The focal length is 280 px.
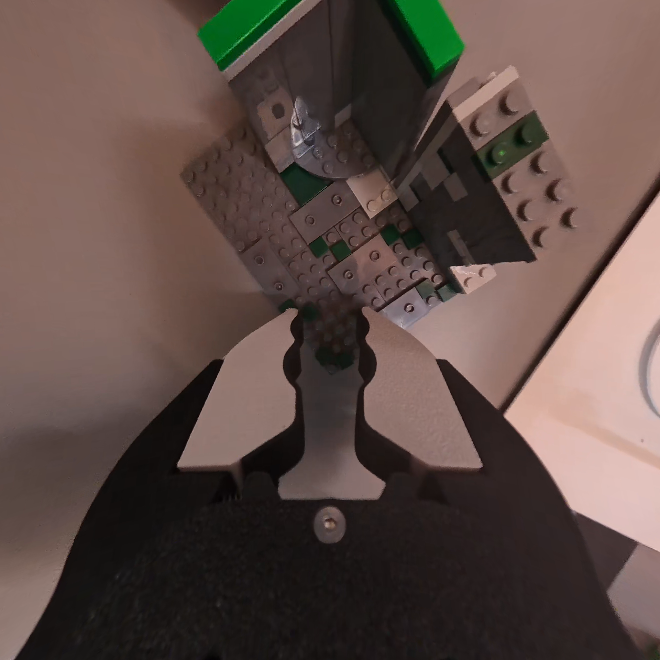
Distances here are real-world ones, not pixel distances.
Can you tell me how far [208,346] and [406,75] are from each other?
14.4 cm

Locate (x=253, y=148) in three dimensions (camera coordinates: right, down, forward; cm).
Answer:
(-3.7, -8.8, 13.4)

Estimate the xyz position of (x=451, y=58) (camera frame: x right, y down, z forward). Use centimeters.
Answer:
(2.8, -6.3, 6.4)

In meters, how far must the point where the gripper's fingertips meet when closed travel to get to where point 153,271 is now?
0.098

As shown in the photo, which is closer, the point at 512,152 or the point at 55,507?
the point at 512,152

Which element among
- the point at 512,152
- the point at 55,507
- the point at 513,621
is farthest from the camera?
the point at 55,507

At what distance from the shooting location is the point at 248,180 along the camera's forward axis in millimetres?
138

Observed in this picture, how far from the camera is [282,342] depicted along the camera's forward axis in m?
0.103

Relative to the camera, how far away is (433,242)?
129mm

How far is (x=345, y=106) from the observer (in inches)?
4.60

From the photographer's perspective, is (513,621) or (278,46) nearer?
(513,621)

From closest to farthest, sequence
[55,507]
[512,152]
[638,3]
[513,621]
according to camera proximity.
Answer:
[513,621] → [512,152] → [638,3] → [55,507]

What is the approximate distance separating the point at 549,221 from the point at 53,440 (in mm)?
263

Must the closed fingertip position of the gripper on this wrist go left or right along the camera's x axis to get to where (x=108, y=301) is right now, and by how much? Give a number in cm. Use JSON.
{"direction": "left", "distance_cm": 12.2}

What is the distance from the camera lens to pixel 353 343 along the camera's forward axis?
0.500 ft

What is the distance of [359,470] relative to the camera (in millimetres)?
170

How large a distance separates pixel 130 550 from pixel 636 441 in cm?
23.9

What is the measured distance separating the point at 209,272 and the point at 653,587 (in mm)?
346

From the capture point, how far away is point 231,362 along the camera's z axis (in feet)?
0.305

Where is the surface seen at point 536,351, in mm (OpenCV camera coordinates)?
(115, 12, 154)

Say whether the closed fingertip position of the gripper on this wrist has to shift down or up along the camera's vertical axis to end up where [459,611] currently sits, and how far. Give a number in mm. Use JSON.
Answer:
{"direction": "down", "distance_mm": 49}

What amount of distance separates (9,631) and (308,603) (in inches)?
12.90

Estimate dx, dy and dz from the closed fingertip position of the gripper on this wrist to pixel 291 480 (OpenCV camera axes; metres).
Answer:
(-0.024, 0.102, 0.028)

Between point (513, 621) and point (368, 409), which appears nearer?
point (513, 621)

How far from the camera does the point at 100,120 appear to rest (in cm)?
13.5

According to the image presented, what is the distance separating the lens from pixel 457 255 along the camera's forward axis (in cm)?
11.3

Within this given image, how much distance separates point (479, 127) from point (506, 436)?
2.97 inches
